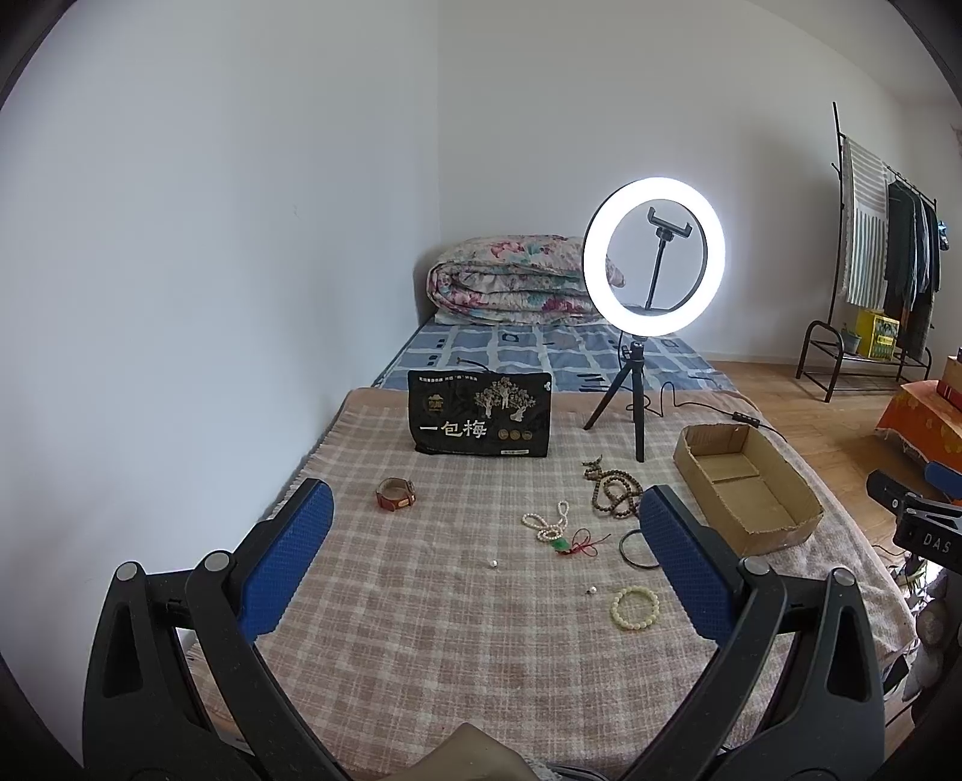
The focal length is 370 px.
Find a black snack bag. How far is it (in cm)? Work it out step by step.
Pixel: (469, 413)
Endpoints: (408, 411), (549, 415)
Size in the image = √((549 − 408)² + (415 − 411)²) = 141 px
Real size ≈ 23.3 cm
Distance from the camera = focal length × real size / size in the image = 370 × 23.3 / 141 = 61.1 cm
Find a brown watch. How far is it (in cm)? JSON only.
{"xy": [395, 492], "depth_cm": 51.4}
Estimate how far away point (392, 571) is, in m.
0.40
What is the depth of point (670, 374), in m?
0.94
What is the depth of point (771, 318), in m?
1.72
